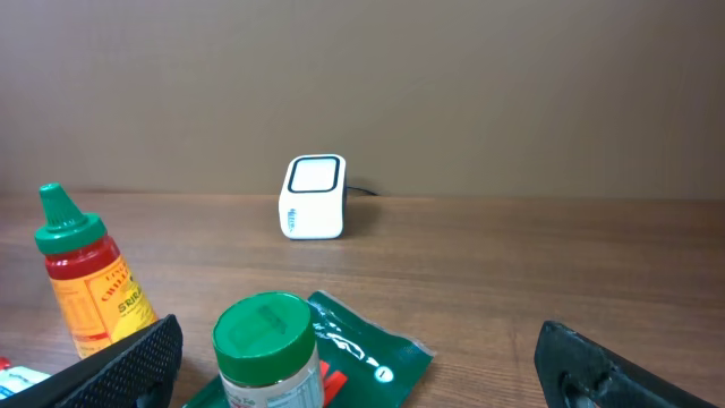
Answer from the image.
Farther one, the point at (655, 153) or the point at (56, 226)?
The point at (655, 153)

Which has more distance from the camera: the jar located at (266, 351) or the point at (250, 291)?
The point at (250, 291)

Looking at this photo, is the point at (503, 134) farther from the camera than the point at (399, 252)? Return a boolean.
True

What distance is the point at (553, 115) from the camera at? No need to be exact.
Roughly 54 cm

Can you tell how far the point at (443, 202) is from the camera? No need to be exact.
Roughly 61 cm

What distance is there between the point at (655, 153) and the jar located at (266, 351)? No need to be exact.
Roughly 61 cm

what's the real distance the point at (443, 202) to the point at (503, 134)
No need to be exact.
Roughly 14 cm

